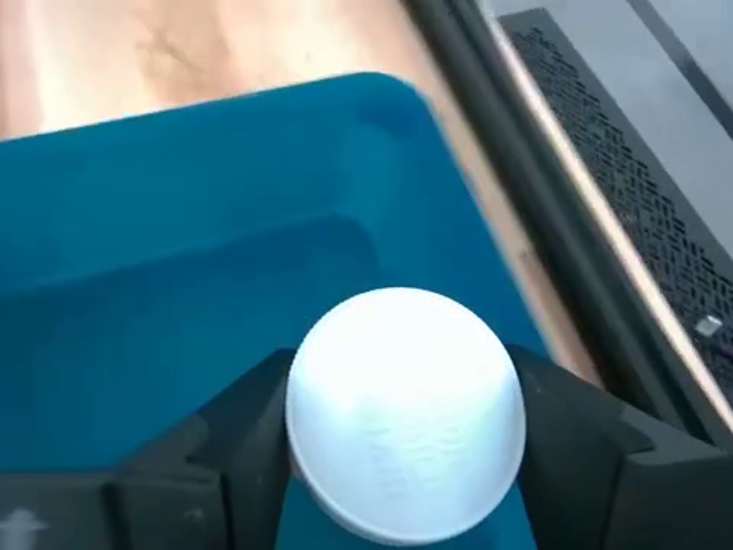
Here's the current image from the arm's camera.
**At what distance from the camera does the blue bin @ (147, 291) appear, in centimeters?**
Its depth is about 18.1 cm.

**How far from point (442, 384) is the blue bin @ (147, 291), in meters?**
approx 0.133 m

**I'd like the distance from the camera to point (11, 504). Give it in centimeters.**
I'd estimate 3.5 cm.

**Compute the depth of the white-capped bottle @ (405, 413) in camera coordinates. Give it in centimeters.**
Close to 8.8 cm.

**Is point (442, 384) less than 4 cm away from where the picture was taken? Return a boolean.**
False

